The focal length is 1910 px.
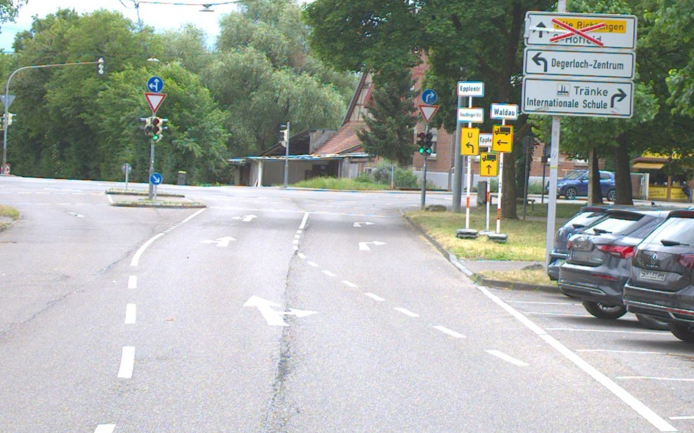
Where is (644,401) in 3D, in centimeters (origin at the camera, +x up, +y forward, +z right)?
(-134, 1383, 216)

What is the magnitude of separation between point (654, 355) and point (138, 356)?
190 inches

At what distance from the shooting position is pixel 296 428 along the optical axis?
40.7ft

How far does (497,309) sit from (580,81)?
748 centimetres

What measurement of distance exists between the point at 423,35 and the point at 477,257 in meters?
19.4

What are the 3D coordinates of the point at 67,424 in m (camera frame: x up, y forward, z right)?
(-1.38, 12.81, -1.87)

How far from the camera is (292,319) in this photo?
72.2 ft

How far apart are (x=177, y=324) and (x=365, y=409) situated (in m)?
8.11

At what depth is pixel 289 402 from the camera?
13956 mm

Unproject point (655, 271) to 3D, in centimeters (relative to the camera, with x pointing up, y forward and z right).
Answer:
(-55, 1911, 310)

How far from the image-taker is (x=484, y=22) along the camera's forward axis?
61456mm

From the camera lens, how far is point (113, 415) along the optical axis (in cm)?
1318

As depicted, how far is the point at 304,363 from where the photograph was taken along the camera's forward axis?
55.4ft

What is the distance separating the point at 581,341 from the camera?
1896 centimetres

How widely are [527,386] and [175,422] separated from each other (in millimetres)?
3206

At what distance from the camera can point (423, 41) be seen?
182 ft

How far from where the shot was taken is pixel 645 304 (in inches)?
764
